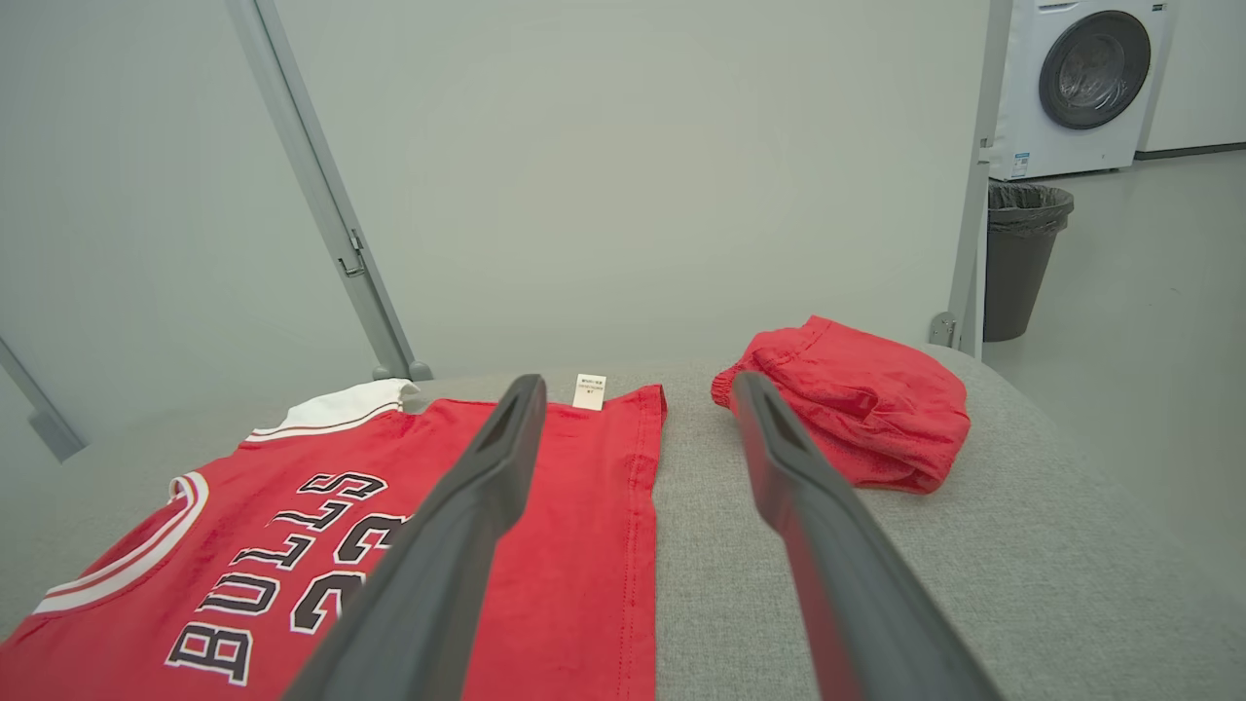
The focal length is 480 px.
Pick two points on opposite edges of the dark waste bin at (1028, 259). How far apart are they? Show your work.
Physical span: about 33.5 cm
Edge pixels: (1026, 328), (1031, 184)
Span in the image = sqrt((1031 - 1026)^2 + (328 - 184)^2) = 144 px
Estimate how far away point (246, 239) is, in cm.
78.0
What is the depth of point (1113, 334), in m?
1.124
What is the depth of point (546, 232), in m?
0.751
